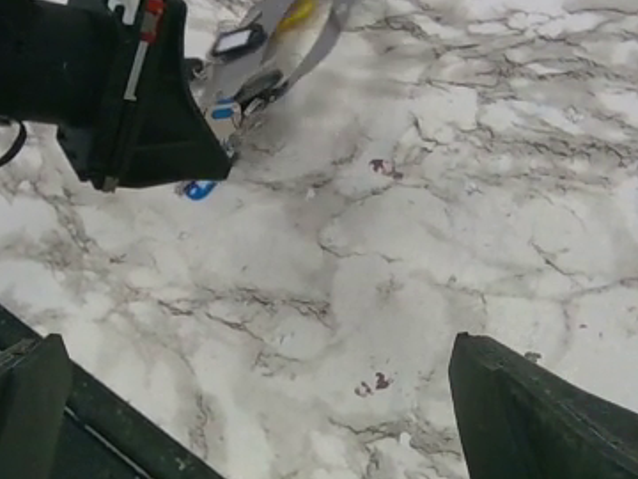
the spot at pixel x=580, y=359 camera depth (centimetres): 35
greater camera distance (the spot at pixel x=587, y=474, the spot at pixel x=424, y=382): spot at pixel x=424, y=382
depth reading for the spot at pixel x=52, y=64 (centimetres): 30
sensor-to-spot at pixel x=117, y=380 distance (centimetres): 45
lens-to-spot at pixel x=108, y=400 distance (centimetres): 45
